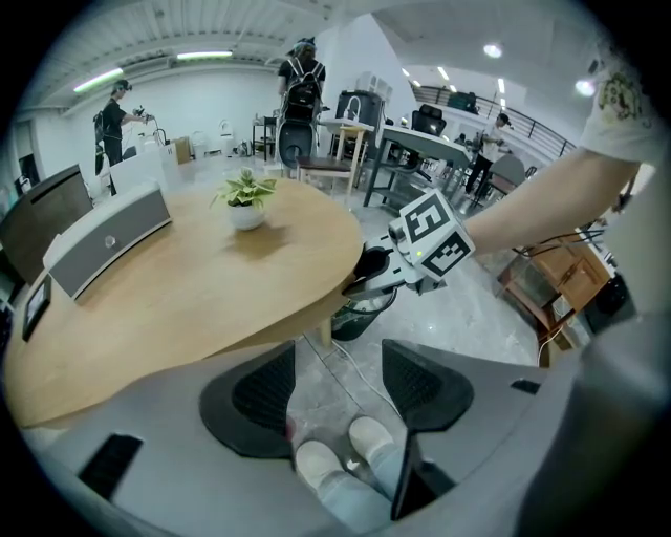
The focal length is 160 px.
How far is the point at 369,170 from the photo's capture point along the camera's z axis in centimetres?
178.6

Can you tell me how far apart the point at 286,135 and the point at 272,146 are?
2.446 meters

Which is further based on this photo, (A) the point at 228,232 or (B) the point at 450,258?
(A) the point at 228,232

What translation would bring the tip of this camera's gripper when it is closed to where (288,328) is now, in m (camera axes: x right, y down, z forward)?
(-0.064, 0.015, 0.054)

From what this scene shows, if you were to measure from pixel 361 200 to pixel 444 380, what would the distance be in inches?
72.37

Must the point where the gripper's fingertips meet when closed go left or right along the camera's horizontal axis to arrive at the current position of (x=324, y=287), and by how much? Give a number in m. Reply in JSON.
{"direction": "left", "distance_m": 0.025}

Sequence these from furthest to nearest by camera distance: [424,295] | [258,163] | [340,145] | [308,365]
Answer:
1. [258,163]
2. [340,145]
3. [424,295]
4. [308,365]

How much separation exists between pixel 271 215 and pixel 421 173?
2.313 m

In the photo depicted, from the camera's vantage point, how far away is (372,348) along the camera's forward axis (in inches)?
22.33

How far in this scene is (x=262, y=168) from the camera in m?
2.133

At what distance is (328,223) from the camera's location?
28.0cm

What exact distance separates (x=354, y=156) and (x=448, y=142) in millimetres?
656

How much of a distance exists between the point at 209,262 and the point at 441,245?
0.274m

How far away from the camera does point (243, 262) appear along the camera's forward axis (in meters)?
0.181

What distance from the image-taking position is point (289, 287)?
0.170 metres

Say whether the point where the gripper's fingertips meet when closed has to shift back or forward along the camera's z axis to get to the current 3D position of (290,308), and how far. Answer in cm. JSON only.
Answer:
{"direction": "forward", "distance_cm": 4.3}

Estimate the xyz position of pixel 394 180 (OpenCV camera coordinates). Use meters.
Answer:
(0.625, -0.967, 1.600)

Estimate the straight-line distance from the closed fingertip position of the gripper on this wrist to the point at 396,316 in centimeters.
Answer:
65.8

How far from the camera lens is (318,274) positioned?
0.629ft

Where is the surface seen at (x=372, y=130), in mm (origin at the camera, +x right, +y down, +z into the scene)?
(397, -1616, 1511)

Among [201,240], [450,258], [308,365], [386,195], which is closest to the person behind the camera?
[450,258]

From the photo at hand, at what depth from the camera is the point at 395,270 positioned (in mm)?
212

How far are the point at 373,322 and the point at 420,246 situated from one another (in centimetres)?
56.2

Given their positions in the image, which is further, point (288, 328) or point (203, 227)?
point (203, 227)

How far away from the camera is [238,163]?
2.371 metres

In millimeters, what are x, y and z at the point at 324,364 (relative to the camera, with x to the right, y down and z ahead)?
(-51, 343, 501)

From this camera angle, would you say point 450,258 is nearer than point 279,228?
Yes
